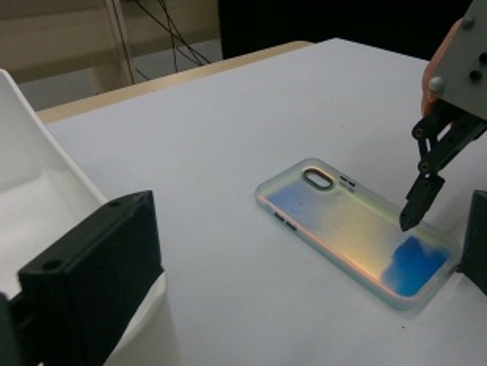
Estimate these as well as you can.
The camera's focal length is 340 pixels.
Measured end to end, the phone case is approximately 6 inches.
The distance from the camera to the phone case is 10 inches.
